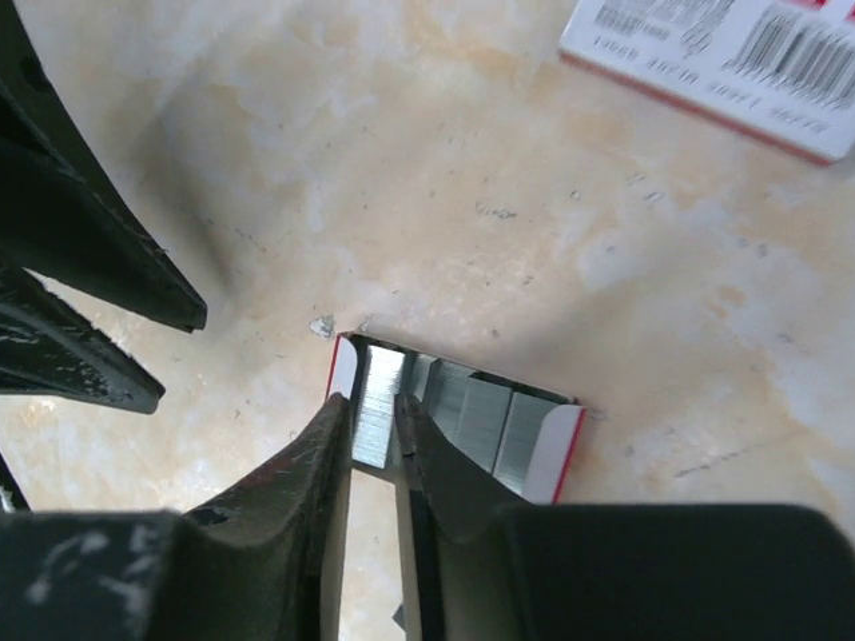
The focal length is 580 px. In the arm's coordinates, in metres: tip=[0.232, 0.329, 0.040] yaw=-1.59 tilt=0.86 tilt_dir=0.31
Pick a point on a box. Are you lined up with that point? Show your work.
Box: pixel (784, 67)
Going straight down, the gripper lands at: (409, 385)
Offset right in the image ≈ 0.091 m
Offset up in the image ≈ 0.078 m
Image right, in the arm's axes = (cos(yaw), sin(yaw)) = (cos(-1.59), sin(-1.59)) = (-0.019, -1.000)
Image up, in the arm's axes = (-sin(yaw), cos(yaw)) = (1.000, -0.019)
Move = offset right × image right + offset up × image up = 0.091 × (-0.019, -1.000) + 0.078 × (1.000, -0.019) = (0.076, -0.092) m
Goal = tip + move = (0.232, 0.329) + (0.076, -0.092) = (0.308, 0.237) m
Length of the move = √(0.076² + (-0.092)²) = 0.119 m
Lined up (within 0.02 m)? 0.119 ≥ 0.02, so no
